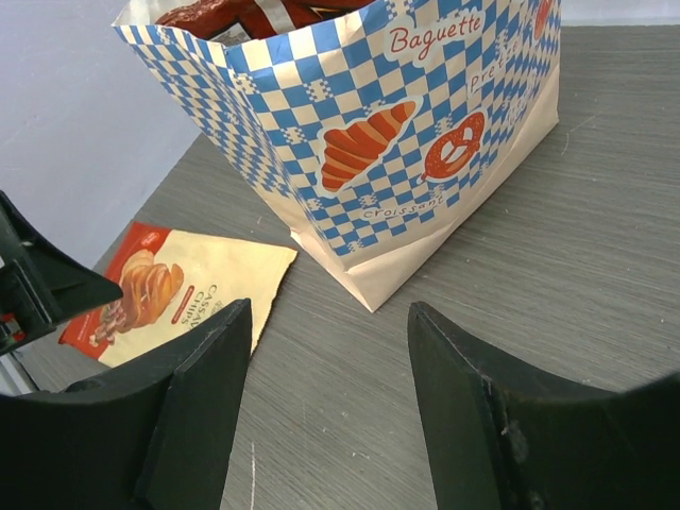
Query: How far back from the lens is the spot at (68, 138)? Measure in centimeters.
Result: 60.6 centimeters or so.
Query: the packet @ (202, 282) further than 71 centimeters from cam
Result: nope
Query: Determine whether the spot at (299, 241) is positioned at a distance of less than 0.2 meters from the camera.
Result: nope
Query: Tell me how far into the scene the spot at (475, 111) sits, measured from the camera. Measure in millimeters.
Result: The depth is 261 millimeters.
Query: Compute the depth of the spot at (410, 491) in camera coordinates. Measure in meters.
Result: It's 0.317 meters away.
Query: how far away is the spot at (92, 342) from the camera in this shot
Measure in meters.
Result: Around 0.512 meters.
